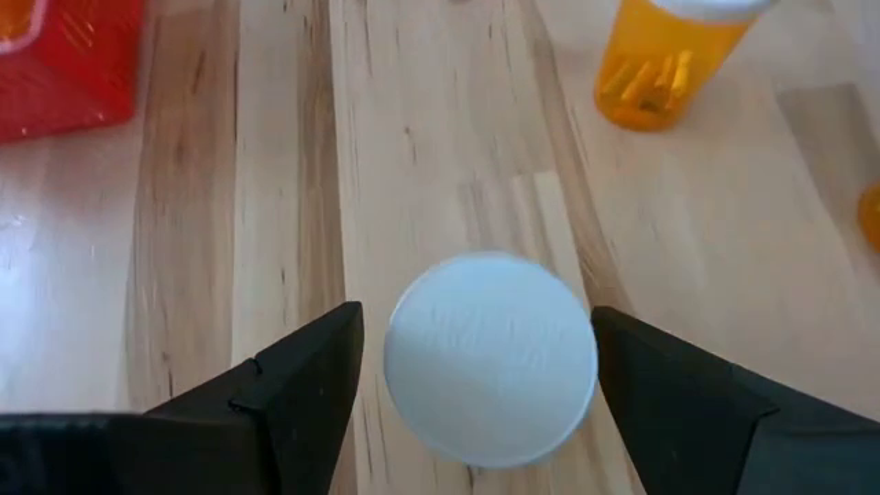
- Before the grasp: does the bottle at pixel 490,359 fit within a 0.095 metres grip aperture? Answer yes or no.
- yes
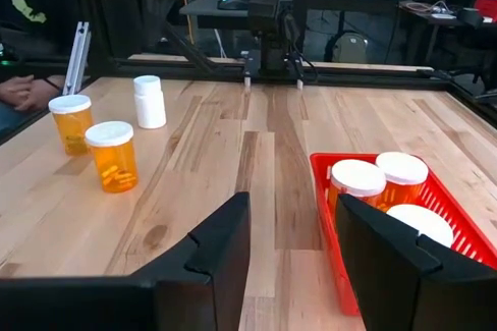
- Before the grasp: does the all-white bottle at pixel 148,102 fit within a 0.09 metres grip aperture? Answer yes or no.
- yes
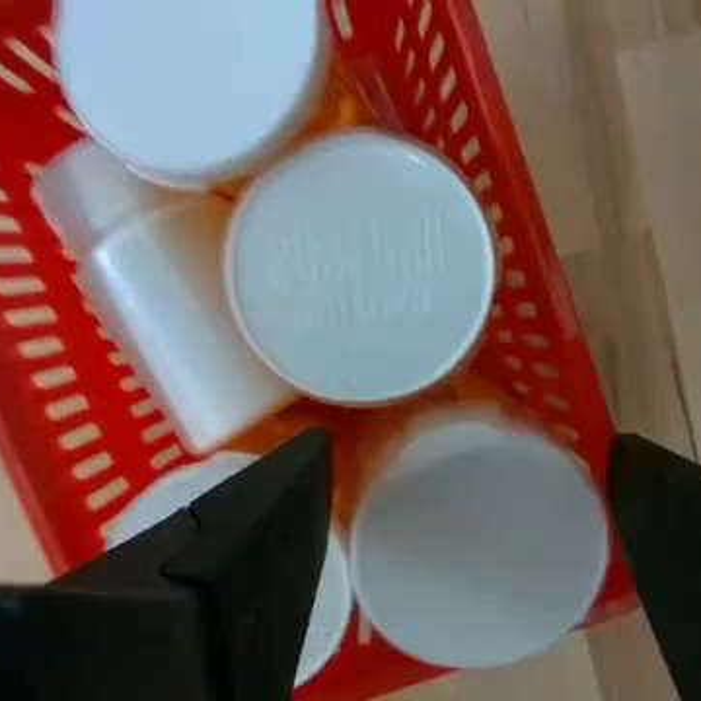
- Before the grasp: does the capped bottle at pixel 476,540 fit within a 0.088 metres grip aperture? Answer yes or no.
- yes
